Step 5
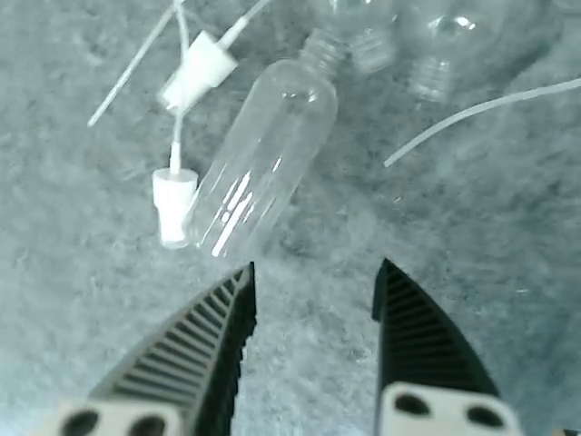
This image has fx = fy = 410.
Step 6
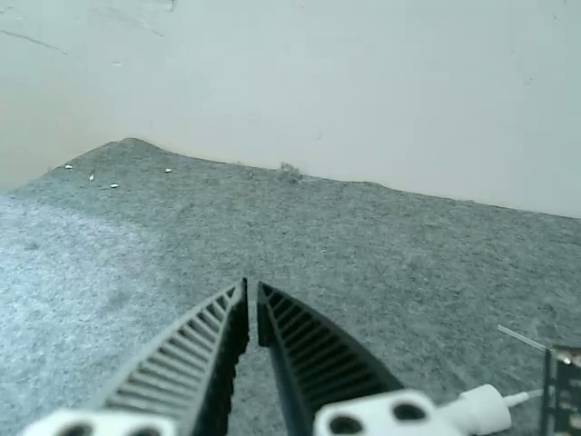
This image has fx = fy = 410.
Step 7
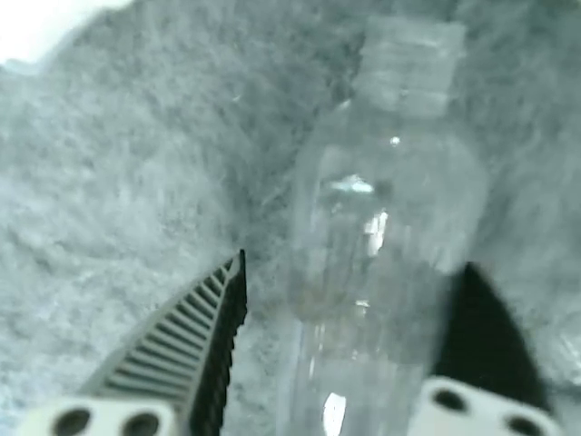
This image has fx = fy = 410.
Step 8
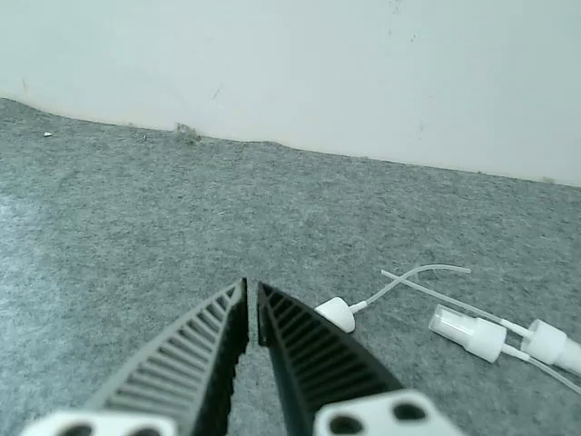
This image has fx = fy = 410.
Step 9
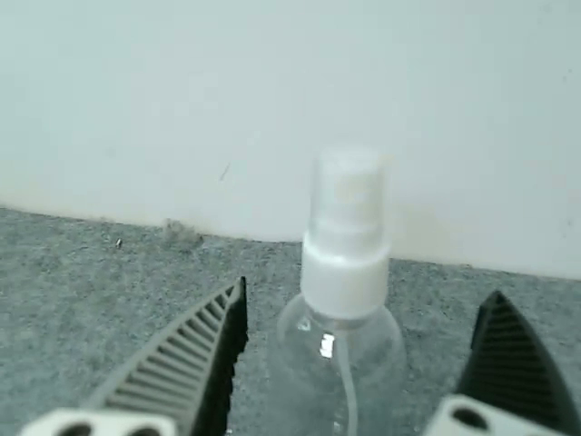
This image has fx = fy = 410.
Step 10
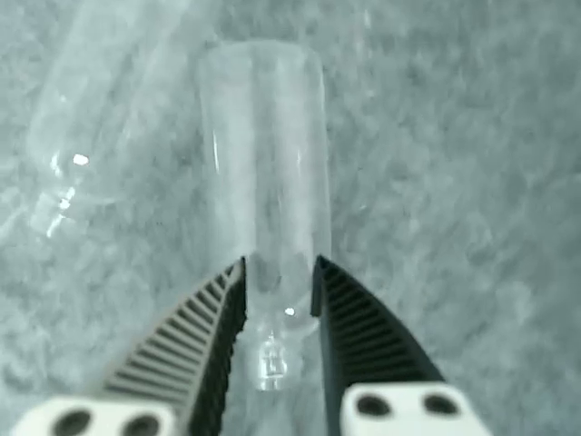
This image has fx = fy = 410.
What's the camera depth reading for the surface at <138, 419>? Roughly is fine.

~72 mm.

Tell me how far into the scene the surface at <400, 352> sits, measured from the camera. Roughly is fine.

~90 mm.

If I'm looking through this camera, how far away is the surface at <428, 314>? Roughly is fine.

~167 mm.

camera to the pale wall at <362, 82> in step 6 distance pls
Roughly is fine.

~465 mm.

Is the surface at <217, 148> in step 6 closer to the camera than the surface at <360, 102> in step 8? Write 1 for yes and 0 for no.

0

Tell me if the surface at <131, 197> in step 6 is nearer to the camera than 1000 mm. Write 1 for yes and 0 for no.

1

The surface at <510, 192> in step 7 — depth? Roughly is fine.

~127 mm.

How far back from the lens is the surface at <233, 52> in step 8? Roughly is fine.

~486 mm.

